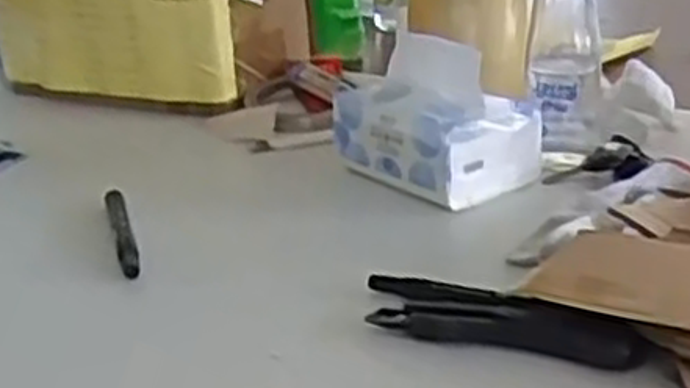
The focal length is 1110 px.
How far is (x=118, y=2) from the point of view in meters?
0.984

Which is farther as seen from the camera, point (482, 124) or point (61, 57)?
point (61, 57)

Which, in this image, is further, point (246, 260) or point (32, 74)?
point (32, 74)

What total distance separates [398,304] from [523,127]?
0.214 meters

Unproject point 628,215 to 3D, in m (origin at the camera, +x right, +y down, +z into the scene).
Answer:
(0.187, 0.014, 0.723)

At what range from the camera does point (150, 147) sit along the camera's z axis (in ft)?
3.087

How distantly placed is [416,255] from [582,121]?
25.4 cm

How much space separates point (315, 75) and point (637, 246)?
453mm

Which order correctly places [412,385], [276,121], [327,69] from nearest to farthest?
[412,385], [276,121], [327,69]

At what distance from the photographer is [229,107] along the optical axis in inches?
39.96

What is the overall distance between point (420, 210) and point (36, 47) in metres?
0.455

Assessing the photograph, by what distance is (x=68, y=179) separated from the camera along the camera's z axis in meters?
0.870

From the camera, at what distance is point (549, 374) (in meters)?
0.599

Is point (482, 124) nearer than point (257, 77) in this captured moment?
Yes

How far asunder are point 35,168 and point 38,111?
0.165 m

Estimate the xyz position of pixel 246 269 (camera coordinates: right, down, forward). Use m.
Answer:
(-0.063, 0.049, 0.726)

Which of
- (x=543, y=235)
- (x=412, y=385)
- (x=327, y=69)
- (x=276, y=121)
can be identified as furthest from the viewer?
(x=327, y=69)

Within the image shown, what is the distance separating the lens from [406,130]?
807mm

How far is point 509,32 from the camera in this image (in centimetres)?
99.6

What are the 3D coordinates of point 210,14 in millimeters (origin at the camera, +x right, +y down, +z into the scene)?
(-117, -156, 975)

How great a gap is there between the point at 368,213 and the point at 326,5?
42.0 cm

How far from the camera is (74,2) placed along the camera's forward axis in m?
0.993

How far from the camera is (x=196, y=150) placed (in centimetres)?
92.5
